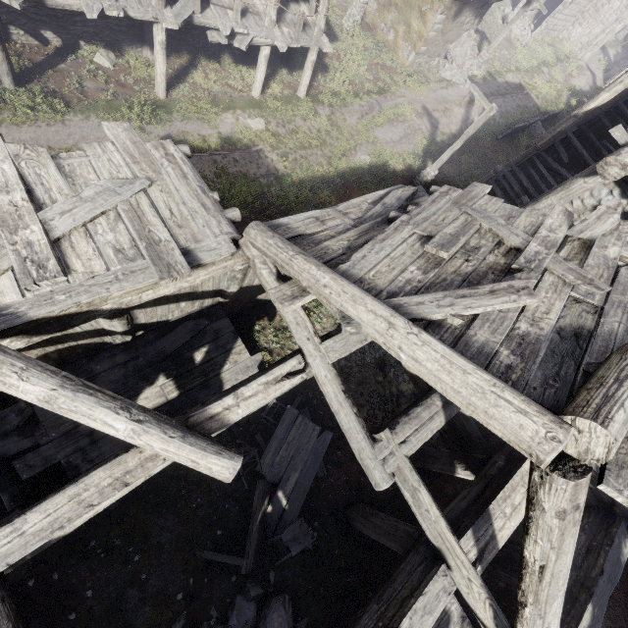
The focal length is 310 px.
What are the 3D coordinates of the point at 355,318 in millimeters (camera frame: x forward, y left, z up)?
(3986, -529, -56)

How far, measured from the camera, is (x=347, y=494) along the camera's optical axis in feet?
28.9

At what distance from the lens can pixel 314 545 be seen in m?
7.95

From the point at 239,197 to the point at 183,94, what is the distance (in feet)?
17.9

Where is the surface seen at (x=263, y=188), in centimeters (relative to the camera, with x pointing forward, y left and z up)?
(1302, 210, 519)

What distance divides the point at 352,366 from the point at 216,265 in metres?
6.72

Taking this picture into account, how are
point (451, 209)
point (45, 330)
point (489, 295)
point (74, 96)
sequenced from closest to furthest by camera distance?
point (489, 295), point (45, 330), point (451, 209), point (74, 96)

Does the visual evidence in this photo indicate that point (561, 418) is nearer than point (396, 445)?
Yes

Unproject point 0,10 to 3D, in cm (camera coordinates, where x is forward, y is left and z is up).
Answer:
(1024, 1023, 991)

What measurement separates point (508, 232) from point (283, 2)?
51.4ft

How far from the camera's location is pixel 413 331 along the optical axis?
141 inches

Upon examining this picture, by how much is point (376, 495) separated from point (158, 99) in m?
16.3

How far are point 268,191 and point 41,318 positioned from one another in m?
10.5

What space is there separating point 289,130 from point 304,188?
3377mm

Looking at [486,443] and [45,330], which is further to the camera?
[486,443]

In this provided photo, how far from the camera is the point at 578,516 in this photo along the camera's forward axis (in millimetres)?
2863

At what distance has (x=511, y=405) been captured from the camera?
289 cm

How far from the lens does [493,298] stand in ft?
13.3

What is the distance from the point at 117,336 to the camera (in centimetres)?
659

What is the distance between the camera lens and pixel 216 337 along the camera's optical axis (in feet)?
25.7

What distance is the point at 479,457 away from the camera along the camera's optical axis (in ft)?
23.2

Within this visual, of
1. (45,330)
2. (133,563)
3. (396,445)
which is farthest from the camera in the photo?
(133,563)
